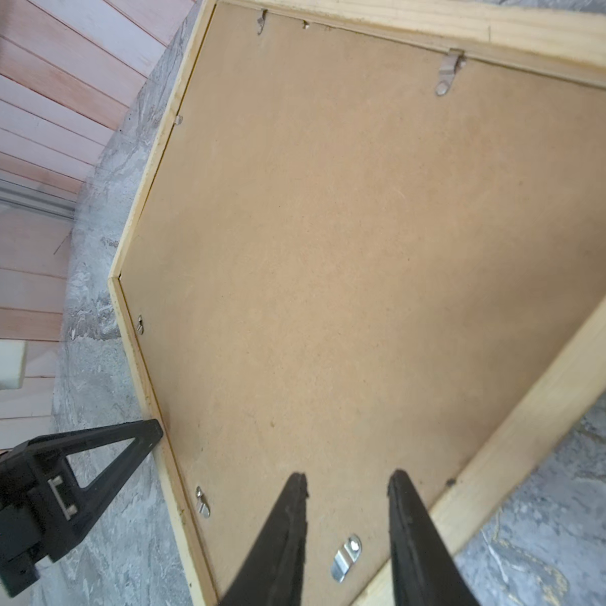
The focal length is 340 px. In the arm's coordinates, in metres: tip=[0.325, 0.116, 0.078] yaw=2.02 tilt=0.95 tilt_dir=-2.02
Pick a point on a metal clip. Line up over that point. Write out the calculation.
Metal clip: pixel (346, 558)
Where the gripper would land: (438, 454)
Error right in the image ~ -0.049 m
Error up in the image ~ -0.048 m
Image right, in the arm's axes = (cos(yaw), sin(yaw)) = (cos(2.02), sin(2.02)) = (-0.434, 0.901)
Image up, in the arm's axes = (-sin(yaw), cos(yaw)) = (-0.901, -0.434)
Move = error right * image right + error up * image up = -0.049 * (-0.434, 0.901) + (-0.048) * (-0.901, -0.434) = (0.065, -0.023) m
Goal = tip + move = (0.325, 0.116) + (0.065, -0.023) = (0.390, 0.093) m
Length of the move = sqrt(0.065**2 + (-0.023)**2) = 0.069 m
Lined up before the move (within 0.02 m)? 0.069 >= 0.02, so no
